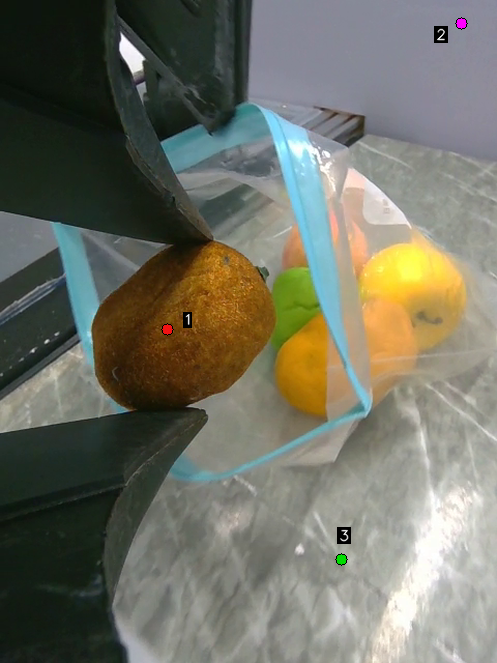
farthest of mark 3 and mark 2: mark 2
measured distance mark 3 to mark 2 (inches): 23
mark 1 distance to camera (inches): 5
